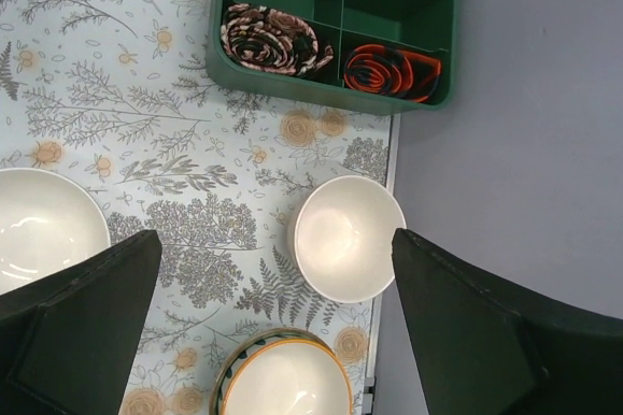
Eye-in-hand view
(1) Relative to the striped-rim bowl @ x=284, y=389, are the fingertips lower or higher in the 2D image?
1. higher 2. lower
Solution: 1. higher
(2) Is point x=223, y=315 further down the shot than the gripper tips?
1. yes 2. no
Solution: 1. yes
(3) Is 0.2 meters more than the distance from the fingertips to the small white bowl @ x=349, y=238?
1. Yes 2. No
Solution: 2. No
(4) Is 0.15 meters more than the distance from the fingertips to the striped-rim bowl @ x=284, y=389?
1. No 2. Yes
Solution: 1. No
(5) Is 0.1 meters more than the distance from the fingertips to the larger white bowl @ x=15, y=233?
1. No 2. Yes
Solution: 1. No
